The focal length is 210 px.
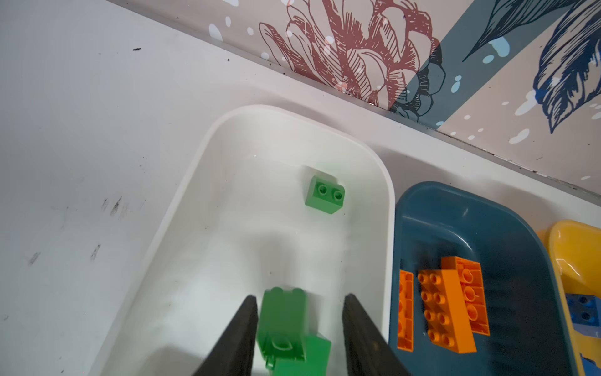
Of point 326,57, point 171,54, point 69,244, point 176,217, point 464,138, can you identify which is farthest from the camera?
point 464,138

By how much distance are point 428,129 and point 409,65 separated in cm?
10.9

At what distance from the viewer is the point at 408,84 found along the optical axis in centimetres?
30.1

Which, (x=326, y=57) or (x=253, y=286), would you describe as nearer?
(x=253, y=286)

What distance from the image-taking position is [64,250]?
172 mm

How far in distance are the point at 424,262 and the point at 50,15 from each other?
19.62 inches

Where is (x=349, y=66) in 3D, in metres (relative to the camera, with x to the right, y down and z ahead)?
(0.072, -0.155, 0.300)

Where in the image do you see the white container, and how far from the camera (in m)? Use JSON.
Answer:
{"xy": [228, 136], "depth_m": 0.185}

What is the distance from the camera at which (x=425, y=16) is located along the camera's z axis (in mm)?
235

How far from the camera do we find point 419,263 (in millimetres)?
234

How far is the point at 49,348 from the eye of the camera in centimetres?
15.1

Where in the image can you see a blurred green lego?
(283, 321)

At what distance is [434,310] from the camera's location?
0.21 m

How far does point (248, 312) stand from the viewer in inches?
3.18

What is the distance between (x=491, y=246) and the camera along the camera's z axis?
23.4 cm

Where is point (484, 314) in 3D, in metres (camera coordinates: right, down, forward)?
(0.184, 0.122, 0.210)

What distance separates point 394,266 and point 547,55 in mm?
297

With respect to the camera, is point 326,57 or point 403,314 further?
point 326,57

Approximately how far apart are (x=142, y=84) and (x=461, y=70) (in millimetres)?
388
